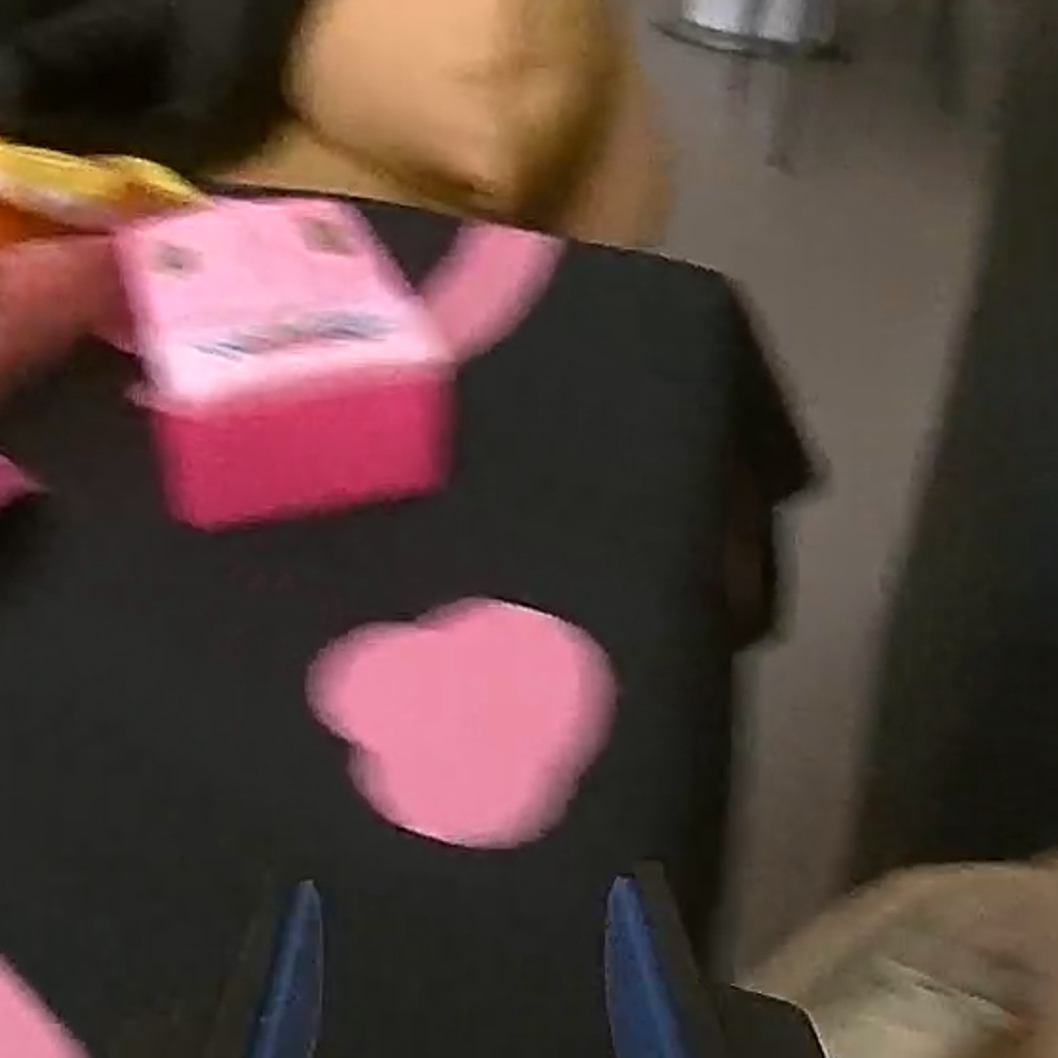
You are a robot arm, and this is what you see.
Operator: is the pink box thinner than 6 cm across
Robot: no
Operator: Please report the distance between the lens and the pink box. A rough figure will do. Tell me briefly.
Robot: Relative to the camera, the pink box sits at a depth of 30 cm.
